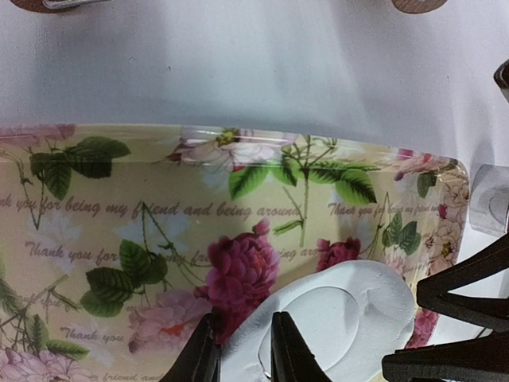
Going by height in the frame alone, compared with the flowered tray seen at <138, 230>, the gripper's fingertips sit lower.
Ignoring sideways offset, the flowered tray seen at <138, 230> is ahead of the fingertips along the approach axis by 0.8 cm.
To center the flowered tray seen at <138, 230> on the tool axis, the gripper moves 3.7 cm left and 3.8 cm up.
